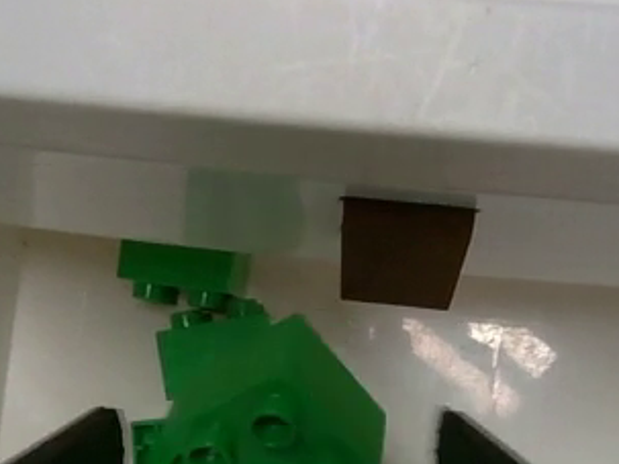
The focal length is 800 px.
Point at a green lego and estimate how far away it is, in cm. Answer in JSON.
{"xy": [160, 270], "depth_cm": 22.2}
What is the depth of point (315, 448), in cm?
22.4
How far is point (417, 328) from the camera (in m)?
0.246
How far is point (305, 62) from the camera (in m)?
0.086
